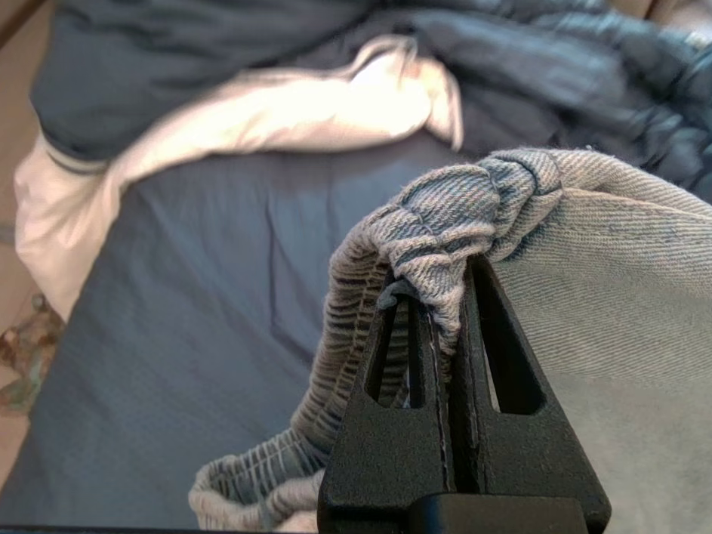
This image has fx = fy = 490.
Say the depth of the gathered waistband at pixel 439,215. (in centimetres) It's about 12.0 centimetres away.
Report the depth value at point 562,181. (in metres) That's 0.141 metres.
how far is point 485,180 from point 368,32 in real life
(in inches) Somewhere around 25.7 inches.
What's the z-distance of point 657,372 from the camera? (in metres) About 0.178 metres.
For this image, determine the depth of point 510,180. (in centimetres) Close to 13.3 centimetres.
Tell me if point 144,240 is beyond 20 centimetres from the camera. yes
